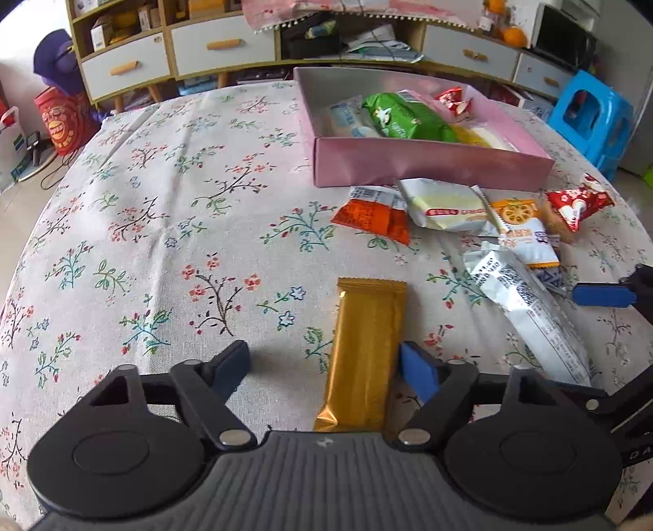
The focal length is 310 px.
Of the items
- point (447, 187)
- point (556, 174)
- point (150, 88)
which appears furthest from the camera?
point (150, 88)

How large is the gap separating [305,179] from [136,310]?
0.163m

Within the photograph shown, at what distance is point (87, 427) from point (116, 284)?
159 millimetres

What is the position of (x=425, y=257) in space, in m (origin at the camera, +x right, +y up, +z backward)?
(0.068, 0.014, -0.196)

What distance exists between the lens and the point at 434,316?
0.171 meters

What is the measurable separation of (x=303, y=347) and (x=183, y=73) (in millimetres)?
1136

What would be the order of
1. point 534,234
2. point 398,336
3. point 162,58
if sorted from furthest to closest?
point 162,58 > point 534,234 > point 398,336

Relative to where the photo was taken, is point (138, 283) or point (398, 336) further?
point (138, 283)

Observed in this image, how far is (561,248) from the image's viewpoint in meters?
0.216

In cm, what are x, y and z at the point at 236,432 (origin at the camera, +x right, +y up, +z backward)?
(-2.0, -3.6, -6.2)

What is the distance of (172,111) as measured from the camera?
1.103 feet

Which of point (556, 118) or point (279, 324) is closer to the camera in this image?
point (279, 324)

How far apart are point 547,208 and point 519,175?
4.5cm

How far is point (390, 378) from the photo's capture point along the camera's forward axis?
0.441 ft

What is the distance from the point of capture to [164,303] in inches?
6.76

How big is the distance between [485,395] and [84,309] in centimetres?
23.7

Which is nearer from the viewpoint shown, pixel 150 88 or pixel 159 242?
pixel 159 242

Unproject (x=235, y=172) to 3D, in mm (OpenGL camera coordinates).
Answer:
(-77, 92, -247)

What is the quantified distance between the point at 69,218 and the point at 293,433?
302mm

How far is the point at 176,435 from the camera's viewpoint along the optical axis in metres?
0.055

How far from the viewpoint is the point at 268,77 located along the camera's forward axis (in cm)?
92.7

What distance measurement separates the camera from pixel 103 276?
181 mm

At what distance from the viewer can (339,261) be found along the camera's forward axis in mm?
194
